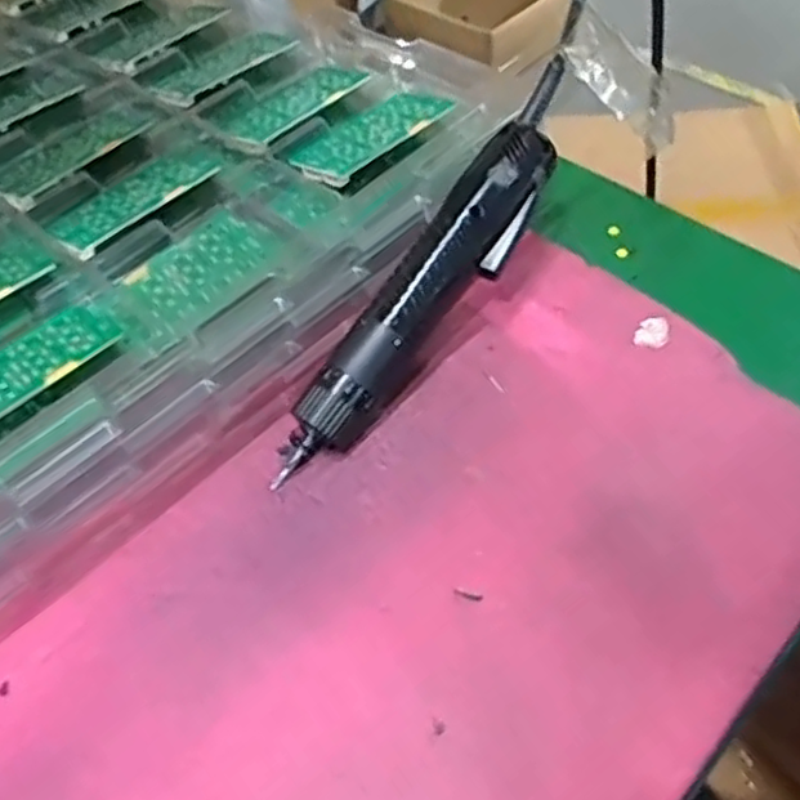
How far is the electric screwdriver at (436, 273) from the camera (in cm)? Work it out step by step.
Edges: (555, 91), (271, 484)
True span parallel to the image plane ≈ 24.9 cm
Span in the image = √((555 − 271)² + (484 − 91)²) = 485 px
Focal length ≈ 860 px
Depth = focal length × true span ÷ span in the image = 860 × 24.9 ÷ 485 = 44.2 cm
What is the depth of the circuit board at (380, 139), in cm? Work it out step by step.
Edges: (308, 177), (429, 94)
True span parallel to the image plane ≈ 8.4 cm
Span in the image = √((429 − 308)² + (177 − 94)²) = 147 px
Depth = focal length × true span ÷ span in the image = 860 × 8.4 ÷ 147 = 49.1 cm
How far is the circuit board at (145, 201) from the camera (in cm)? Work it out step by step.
Edges: (62, 244), (208, 149)
True span parallel to the image plane ≈ 9.6 cm
Span in the image = √((208 − 62)² + (244 − 149)²) = 174 px
Depth = focal length × true span ÷ span in the image = 860 × 9.6 ÷ 174 = 47.4 cm
